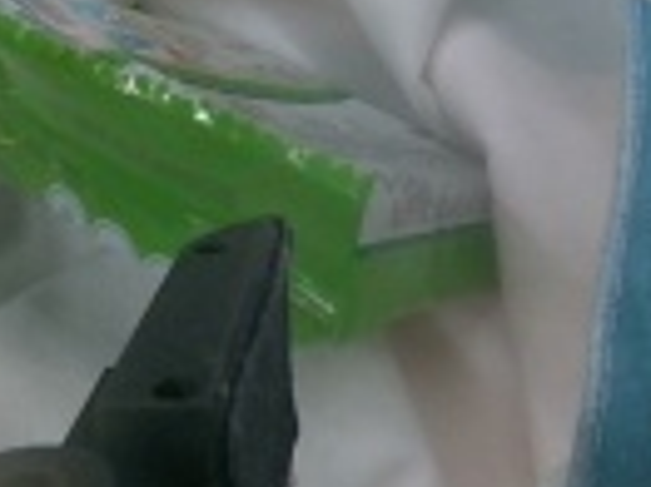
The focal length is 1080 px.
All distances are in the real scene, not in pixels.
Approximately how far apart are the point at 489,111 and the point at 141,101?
0.119 meters

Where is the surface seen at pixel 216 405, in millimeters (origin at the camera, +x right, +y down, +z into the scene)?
(-7, 11, 73)

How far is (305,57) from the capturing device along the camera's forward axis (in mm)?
275

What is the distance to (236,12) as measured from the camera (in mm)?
287

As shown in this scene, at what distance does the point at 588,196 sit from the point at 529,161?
0.58 inches

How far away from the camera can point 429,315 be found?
8.88 inches

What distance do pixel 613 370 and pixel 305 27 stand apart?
0.197 m

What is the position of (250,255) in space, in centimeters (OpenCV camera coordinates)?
(-0.6, 0.1, 9.5)

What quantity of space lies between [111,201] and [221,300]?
0.059 meters

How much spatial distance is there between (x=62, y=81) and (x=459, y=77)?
0.114 meters

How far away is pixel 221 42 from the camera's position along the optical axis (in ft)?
0.832

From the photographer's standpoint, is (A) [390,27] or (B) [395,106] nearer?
(A) [390,27]

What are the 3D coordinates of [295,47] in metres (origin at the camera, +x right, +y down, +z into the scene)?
(-0.007, -0.050, 0.278)

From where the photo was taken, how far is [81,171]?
0.143 meters

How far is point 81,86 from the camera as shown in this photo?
0.125 metres

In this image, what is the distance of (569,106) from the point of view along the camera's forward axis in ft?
0.714

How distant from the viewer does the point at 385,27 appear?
230 millimetres

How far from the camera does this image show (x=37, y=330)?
192 millimetres

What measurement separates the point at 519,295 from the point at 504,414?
24 millimetres
